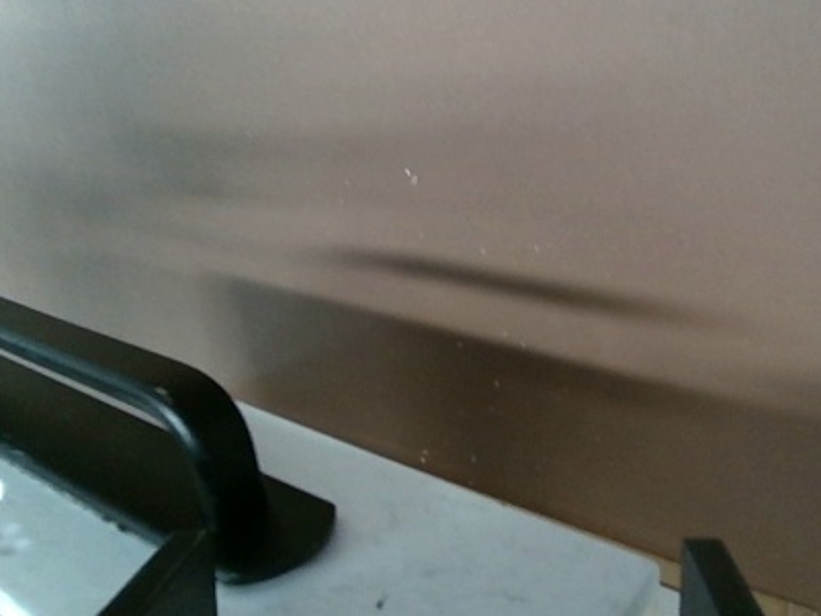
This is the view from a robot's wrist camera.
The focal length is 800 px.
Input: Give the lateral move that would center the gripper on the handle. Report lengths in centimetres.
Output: left: 6.3
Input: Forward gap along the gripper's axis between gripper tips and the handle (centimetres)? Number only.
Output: 0.9
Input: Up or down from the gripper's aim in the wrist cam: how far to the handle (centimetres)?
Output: up: 3.3
